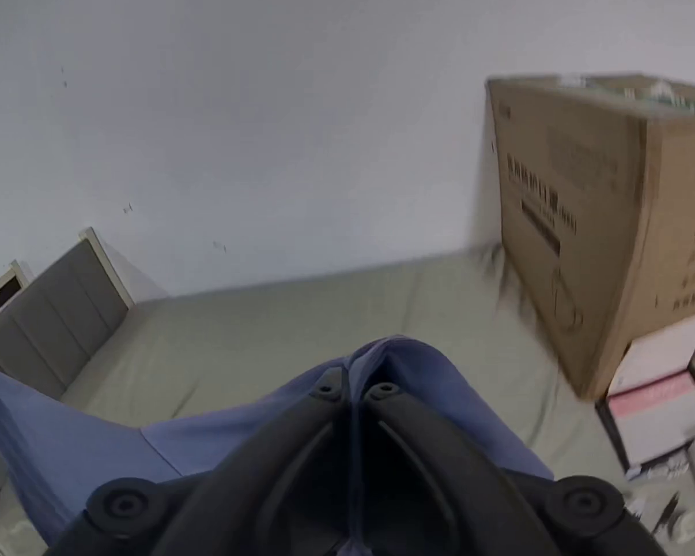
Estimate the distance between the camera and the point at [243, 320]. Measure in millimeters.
About 977 mm.
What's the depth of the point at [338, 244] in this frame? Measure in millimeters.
About 1035 mm.
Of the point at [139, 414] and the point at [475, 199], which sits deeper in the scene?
The point at [475, 199].
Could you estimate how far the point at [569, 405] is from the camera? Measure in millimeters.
About 495 mm.
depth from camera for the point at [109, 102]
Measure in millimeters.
About 793 mm.
